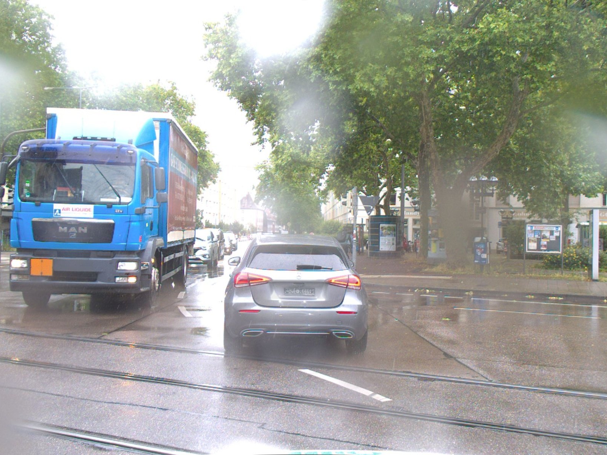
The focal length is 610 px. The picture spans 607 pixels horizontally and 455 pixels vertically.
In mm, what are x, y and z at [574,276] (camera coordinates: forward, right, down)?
(23451, 10341, 1788)

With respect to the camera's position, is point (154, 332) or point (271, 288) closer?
point (271, 288)

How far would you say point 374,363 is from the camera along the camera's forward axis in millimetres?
6827

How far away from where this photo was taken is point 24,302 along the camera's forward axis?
10.3 metres

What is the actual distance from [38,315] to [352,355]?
618 centimetres

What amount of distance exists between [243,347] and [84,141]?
7463mm

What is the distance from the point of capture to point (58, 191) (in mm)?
11859

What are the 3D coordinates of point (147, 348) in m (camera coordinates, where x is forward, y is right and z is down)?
(7.62, -1.94, 1.44)

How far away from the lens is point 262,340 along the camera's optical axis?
6832 millimetres

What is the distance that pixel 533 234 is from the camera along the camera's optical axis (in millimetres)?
24144

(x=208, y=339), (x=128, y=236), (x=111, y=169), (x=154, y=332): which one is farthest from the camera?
(x=111, y=169)

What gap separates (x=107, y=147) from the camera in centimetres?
1303

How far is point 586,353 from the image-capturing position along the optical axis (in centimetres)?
797

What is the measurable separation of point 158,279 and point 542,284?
44.3 feet

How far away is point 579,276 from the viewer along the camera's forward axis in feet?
73.7

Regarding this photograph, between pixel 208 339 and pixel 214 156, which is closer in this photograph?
pixel 208 339

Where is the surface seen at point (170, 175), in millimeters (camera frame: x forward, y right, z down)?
(13120, -2862, -1063)

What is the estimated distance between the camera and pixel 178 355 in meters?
7.09

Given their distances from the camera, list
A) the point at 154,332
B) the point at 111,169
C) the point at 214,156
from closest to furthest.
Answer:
the point at 154,332 < the point at 111,169 < the point at 214,156

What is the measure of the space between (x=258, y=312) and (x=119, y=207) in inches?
191

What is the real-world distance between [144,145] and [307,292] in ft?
21.6

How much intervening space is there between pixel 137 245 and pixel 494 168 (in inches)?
1039
